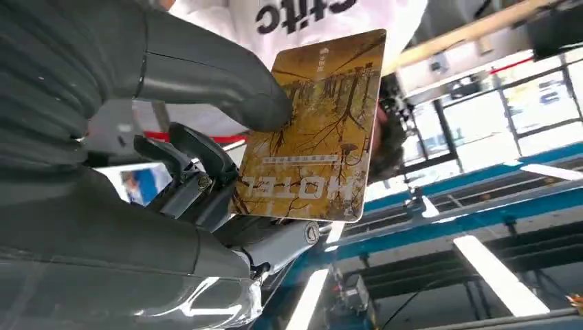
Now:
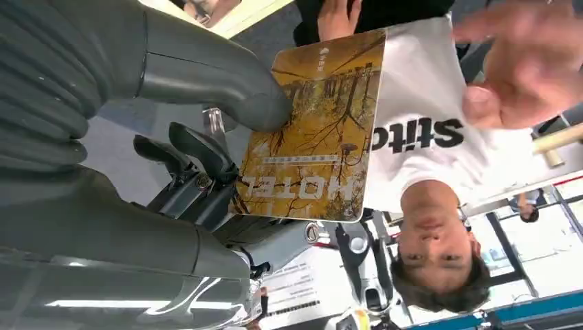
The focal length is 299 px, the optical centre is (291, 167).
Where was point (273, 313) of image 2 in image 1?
hidden
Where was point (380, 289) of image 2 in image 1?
hidden
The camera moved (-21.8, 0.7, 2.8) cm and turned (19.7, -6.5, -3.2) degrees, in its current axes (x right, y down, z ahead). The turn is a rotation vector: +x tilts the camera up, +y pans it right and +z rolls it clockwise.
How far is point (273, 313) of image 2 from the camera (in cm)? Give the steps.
Same point in image 1: hidden, so can't triangulate
Estimated depth ≈ 631.1 cm
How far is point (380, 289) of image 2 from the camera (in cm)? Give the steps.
Same point in image 1: hidden, so can't triangulate
Estimated depth ≈ 150.7 cm
